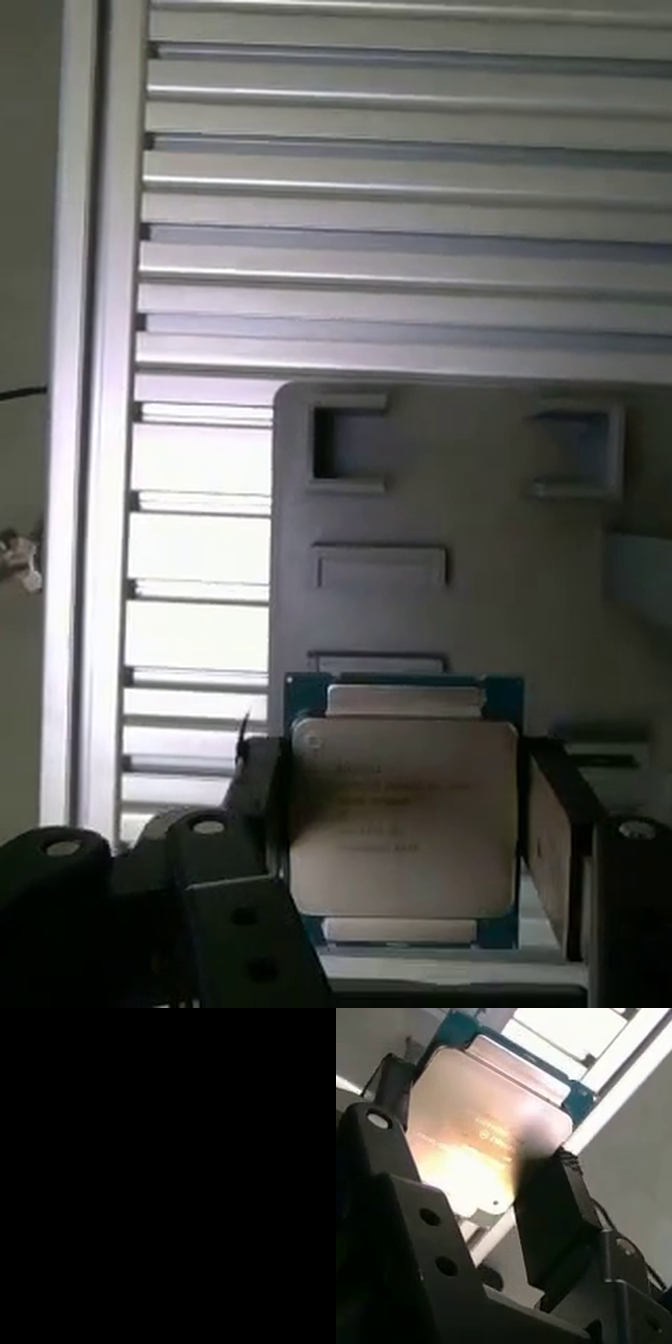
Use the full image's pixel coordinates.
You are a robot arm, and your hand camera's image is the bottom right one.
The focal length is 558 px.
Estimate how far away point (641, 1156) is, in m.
1.413
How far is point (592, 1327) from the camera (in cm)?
9.5
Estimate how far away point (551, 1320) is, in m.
0.089
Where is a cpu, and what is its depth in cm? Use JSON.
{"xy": [480, 1112], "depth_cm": 14.0}
